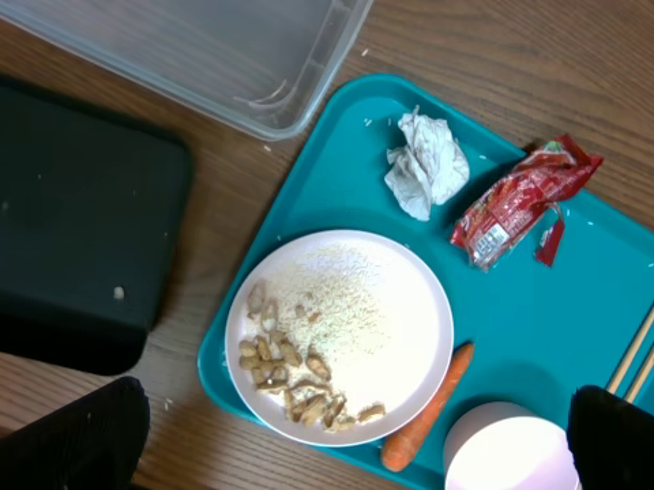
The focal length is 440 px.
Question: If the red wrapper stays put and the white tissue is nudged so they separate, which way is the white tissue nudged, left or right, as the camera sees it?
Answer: left

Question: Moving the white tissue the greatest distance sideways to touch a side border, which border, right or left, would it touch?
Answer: left

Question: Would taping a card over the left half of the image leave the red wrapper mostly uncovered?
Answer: yes

